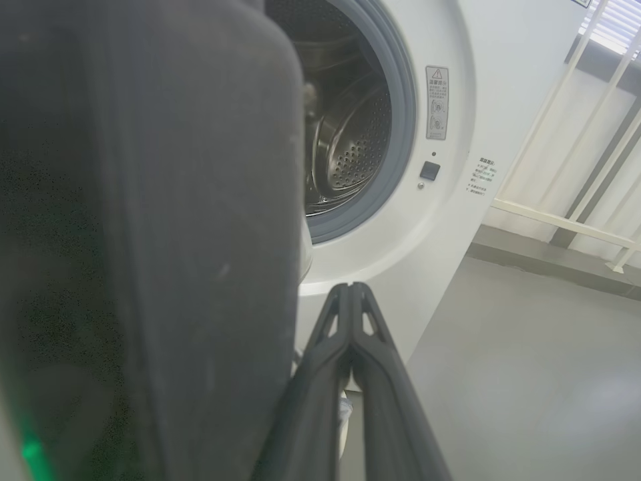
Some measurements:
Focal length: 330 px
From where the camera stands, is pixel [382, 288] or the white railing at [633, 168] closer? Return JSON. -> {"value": "pixel [382, 288]"}
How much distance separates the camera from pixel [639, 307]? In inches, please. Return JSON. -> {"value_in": 48.1}
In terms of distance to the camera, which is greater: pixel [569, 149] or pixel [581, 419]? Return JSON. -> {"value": "pixel [569, 149]"}
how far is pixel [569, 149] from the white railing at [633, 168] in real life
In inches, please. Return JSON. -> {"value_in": 10.3}
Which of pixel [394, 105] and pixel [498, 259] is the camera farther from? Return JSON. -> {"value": "pixel [498, 259]"}
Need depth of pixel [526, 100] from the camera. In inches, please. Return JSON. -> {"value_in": 13.5}
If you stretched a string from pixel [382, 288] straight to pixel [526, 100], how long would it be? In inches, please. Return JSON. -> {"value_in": 12.0}
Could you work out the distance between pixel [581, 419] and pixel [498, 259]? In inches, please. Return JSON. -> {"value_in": 28.0}
